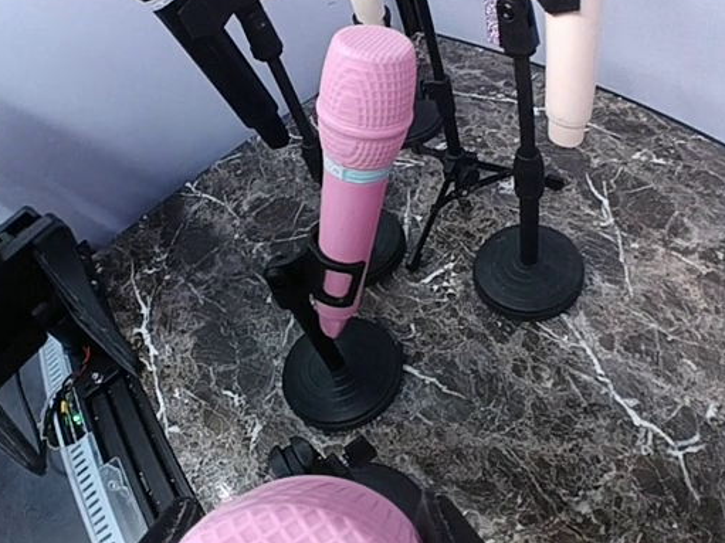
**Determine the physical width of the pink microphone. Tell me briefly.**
Just about 3.7 centimetres.

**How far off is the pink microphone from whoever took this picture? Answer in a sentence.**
I'd say 19.4 centimetres.

